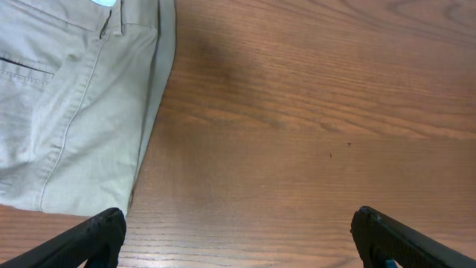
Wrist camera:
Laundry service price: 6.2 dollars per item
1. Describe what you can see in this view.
A brown wooden surface with a visible grain fills most of the view, and a pale grey garment with stitched seams lies on it at the left. The two dark tips of your gripper show at the bottom corners.
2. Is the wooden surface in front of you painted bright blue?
No, the wooden surface is brown with a visible grain.
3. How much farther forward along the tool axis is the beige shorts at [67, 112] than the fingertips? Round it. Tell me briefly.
Looks like 16 centimeters.
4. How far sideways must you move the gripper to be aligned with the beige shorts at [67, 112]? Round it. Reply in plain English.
Roughly 18 centimeters to the left for the beige shorts at [67, 112].
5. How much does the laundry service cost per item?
6.2 dollars
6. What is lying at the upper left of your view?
A pale grey garment
